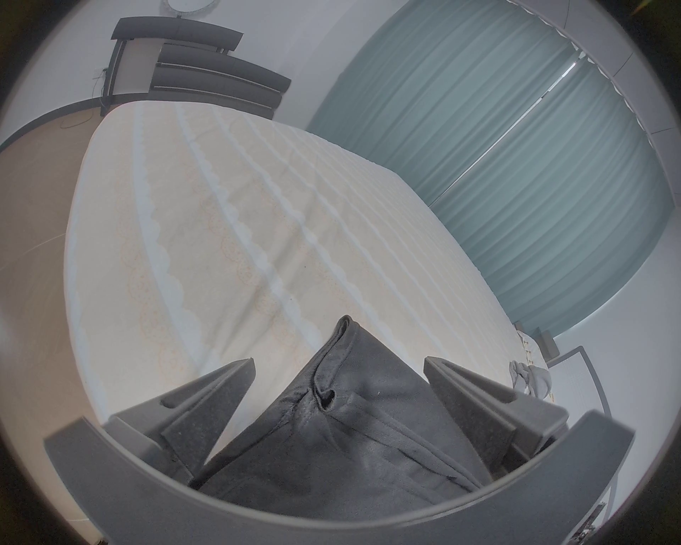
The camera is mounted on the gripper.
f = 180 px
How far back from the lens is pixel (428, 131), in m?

1.193 m

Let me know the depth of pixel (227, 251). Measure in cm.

13.8 cm

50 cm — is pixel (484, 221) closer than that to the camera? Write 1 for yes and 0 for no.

0

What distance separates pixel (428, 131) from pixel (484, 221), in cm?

86.8 cm

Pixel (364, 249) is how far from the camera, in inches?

10.7 in

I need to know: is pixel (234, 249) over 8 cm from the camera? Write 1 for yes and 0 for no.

1

